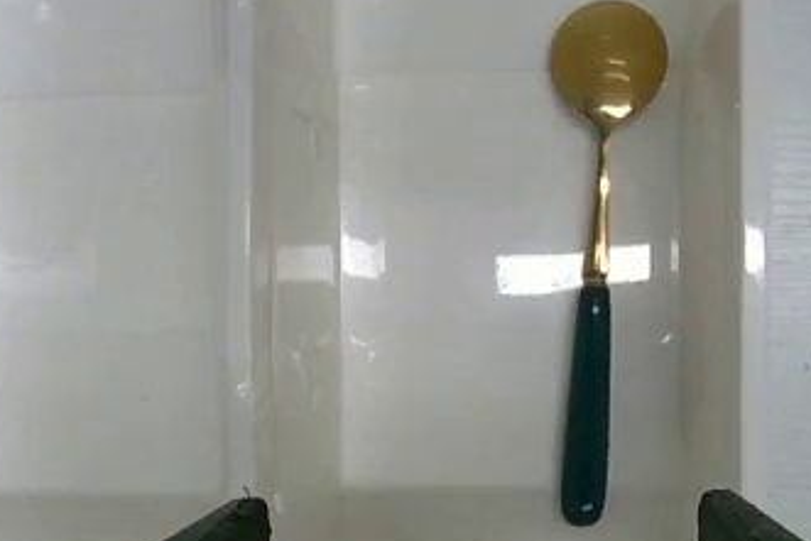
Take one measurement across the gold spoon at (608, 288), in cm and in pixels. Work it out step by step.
Physical size: about 15.7 cm
Edge pixels: (608, 1), (608, 451)
Apparent size = 451 - 1 = 450 px
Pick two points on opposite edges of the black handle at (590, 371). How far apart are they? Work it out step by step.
Physical size: about 8.4 cm
Edge pixels: (582, 525), (595, 285)
Apparent size = sqrt((595 - 582)^2 + (525 - 285)^2) = 240 px
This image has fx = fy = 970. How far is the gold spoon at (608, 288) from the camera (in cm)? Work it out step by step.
Distance = focal length * physical size / apparent size = 970 * 15.7 / 450 = 33.8 cm
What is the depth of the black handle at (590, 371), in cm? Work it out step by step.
Distance = focal length * physical size / apparent size = 970 * 8.4 / 240 = 34.0 cm
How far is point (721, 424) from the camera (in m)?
0.281
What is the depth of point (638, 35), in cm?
33.0
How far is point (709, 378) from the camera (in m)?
0.295
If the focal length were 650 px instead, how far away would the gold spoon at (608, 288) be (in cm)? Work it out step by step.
Distance = focal length * physical size / apparent size = 650 * 15.7 / 450 = 22.7 cm
